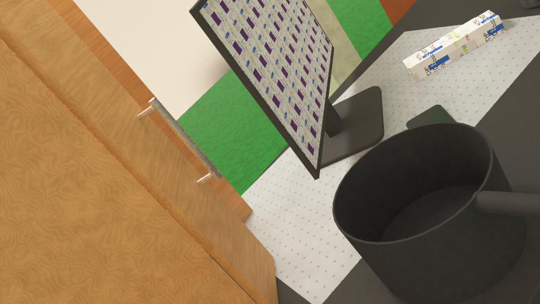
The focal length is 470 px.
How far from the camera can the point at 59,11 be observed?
0.744 meters

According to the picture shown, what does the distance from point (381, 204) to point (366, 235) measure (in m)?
0.055

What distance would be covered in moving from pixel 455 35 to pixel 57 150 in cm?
76.3

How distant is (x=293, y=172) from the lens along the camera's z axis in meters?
0.982

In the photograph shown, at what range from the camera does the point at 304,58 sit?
0.927m

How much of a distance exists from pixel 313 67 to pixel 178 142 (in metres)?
0.312

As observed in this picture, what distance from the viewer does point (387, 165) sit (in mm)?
664

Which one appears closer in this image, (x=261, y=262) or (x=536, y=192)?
(x=536, y=192)

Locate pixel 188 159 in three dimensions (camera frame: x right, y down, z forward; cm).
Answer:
(-15.0, 1.4, 87.4)

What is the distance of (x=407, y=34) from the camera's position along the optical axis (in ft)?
3.838

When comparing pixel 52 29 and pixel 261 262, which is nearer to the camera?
pixel 52 29

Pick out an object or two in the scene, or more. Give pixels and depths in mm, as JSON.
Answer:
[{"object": "box", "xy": [454, 45], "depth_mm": 923}, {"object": "pot", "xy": [424, 197], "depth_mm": 687}, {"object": "monitor", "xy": [292, 76], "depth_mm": 831}]

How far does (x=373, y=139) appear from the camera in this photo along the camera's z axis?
0.876 m

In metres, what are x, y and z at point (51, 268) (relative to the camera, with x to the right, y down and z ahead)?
(-0.244, 0.130, 0.530)

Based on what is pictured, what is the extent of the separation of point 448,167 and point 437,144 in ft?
0.140

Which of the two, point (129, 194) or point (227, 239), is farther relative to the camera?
point (227, 239)

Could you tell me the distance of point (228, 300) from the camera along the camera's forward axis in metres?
0.639

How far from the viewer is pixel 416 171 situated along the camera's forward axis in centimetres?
67.0
